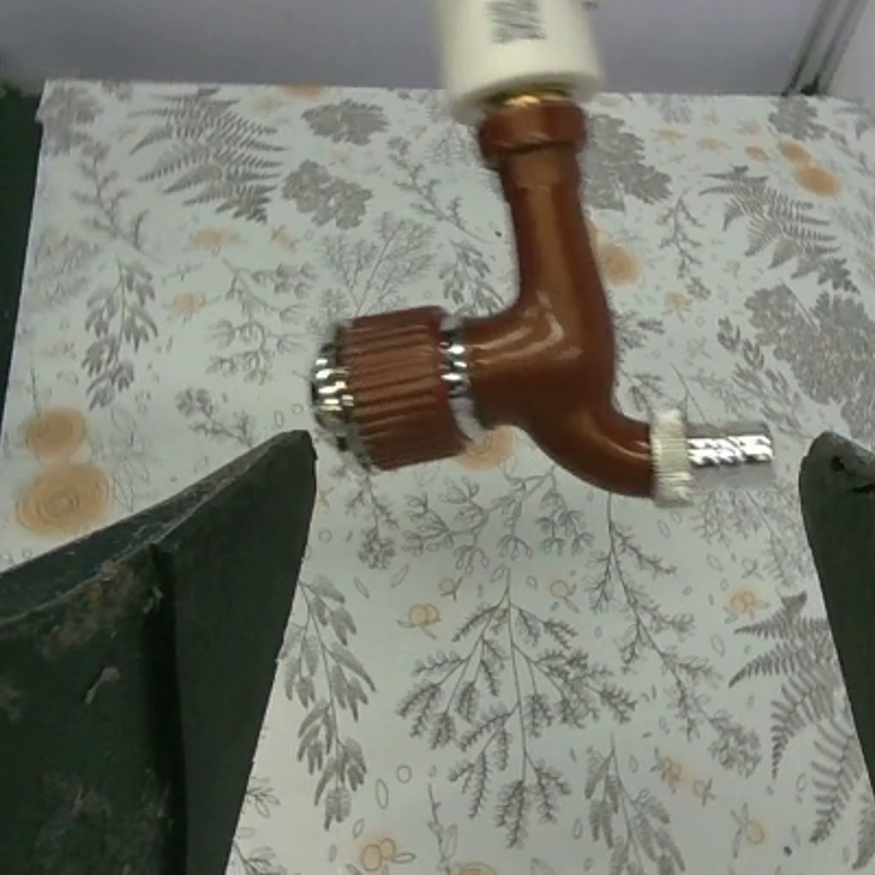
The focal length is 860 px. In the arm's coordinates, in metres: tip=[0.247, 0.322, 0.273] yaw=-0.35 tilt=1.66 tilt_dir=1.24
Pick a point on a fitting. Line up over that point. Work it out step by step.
Fitting: at (513, 29)
Spot straight below the gripper: (407, 859)
Gap right in the image ≈ -0.017 m, ignoring height (the point only appears right of the landing spot because of the viewpoint)
Gap up in the image ≈ 0.090 m
Image right, in the arm's axes = (cos(yaw), sin(yaw)) = (cos(-0.35), sin(-0.35)) = (0.939, -0.343)
Image up, in the arm's axes = (-sin(yaw), cos(yaw)) = (0.343, 0.939)
Move = gap right · image right + gap up · image up = -0.017 · (0.939, -0.343) + 0.090 · (0.343, 0.939) = (0.015, 0.090) m
Goal = tip + move = (0.247, 0.322) + (0.015, 0.090) = (0.262, 0.412) m
Length of the move = √(0.015² + 0.090²) = 0.091 m
Lined up to begin with (within 0.02 m)? 0.091 ≥ 0.02, so no
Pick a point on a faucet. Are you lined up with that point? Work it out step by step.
Faucet: at (540, 330)
Spot straight below the gripper: (407, 859)
Gap right in the image ≈ 0.000 m
Gap up in the image ≈ 0.050 m
Image right, in the arm's axes = (cos(yaw), sin(yaw)) = (cos(-0.35), sin(-0.35)) = (0.939, -0.343)
Image up, in the arm's axes = (-sin(yaw), cos(yaw)) = (0.343, 0.939)
Move = gap right · image right + gap up · image up = 0.000 · (0.939, -0.343) + 0.050 · (0.343, 0.939) = (0.017, 0.047) m
Goal = tip + move = (0.247, 0.322) + (0.017, 0.047) = (0.264, 0.369) m
Length of the move = √(0.017² + 0.047²) = 0.050 m
Lined up (within 0.02 m)? 0.050 ≥ 0.02, so no
